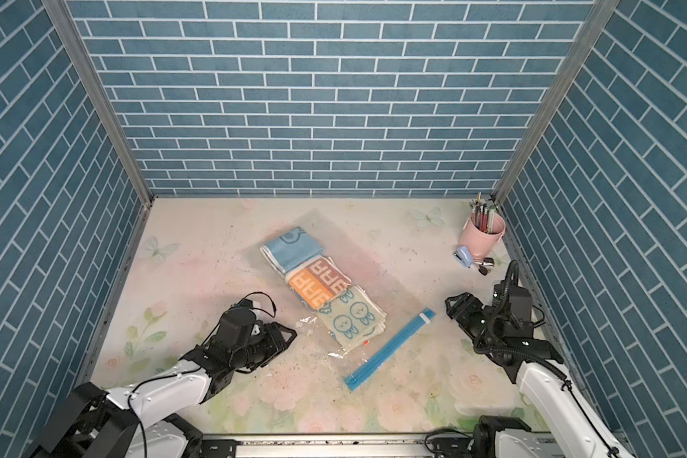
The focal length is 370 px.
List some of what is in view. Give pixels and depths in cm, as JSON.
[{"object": "orange white folded towel", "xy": [316, 284], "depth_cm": 97.6}, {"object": "clear vacuum bag blue zipper", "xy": [358, 311], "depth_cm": 94.7}, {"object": "pale green bunny towel", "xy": [352, 318], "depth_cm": 93.5}, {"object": "pink pen cup", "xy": [481, 234], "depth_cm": 100.8}, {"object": "small blue white eraser", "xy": [462, 254], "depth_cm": 105.2}, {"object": "small metal binder clip", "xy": [487, 261], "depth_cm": 107.0}]
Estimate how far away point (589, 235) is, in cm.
87.5
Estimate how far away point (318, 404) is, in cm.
82.7
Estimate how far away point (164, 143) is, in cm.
110.5
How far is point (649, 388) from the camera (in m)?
0.728
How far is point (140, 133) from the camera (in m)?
1.083
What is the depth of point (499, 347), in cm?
62.3
